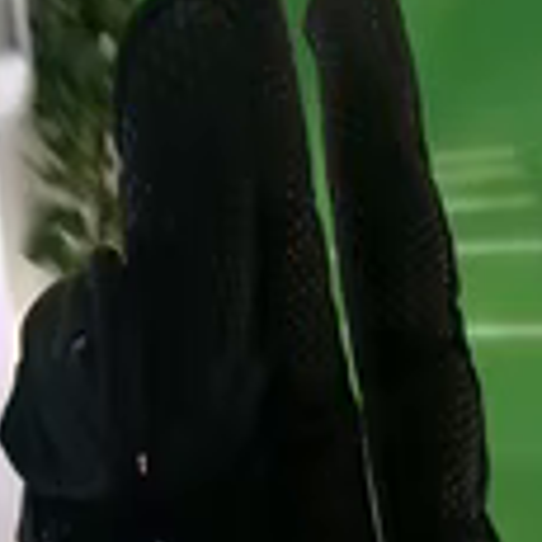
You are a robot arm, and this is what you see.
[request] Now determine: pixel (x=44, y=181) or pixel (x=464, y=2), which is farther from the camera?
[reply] pixel (x=44, y=181)
